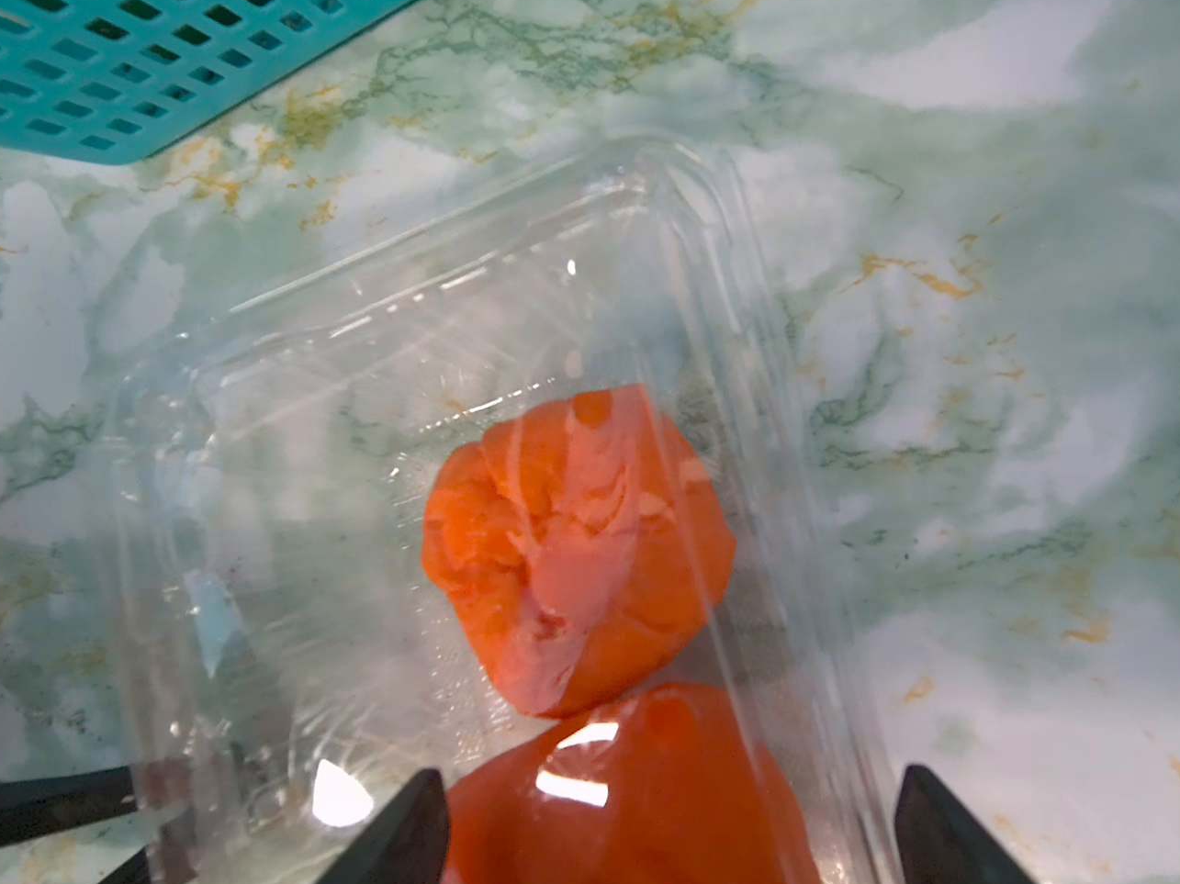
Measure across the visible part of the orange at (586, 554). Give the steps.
True size ≈ 5.8 cm
Edges: (506, 422), (655, 669)
Size in pixels = sqrt((655 - 506)^2 + (669 - 422)^2) = 288 px
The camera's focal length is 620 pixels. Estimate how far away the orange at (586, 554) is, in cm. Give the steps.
Distance = focal length * true size / size in pixels = 620 * 5.8 / 288 = 12.5 cm
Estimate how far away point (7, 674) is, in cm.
21.0
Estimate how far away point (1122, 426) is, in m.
0.14
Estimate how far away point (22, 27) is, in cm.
14.7
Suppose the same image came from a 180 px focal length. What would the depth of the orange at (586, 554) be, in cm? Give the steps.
Distance = focal length * true size / size in pixels = 180 * 5.8 / 288 = 3.6 cm
